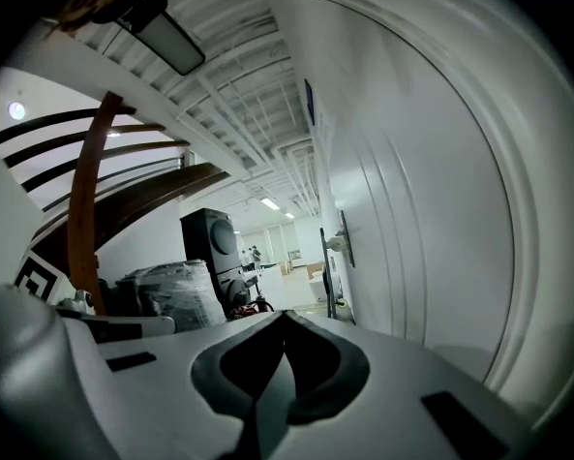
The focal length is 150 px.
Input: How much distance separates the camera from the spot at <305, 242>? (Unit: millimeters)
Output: 6523 millimeters
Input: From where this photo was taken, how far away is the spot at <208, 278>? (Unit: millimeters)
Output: 1221 millimeters
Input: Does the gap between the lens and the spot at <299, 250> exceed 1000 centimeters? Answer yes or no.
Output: No
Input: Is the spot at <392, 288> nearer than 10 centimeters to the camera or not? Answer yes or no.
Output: No
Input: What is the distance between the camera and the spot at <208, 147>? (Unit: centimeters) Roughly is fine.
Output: 150 centimeters
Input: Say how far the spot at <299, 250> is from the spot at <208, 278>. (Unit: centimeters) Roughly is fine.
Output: 551 centimeters
